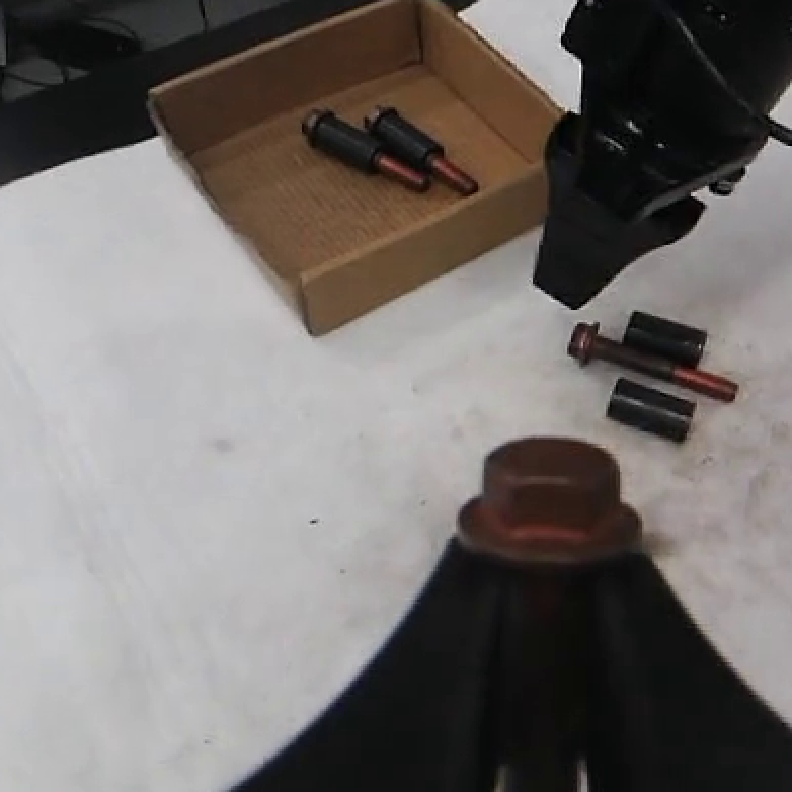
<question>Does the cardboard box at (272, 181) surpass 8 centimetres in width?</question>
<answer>Yep.</answer>
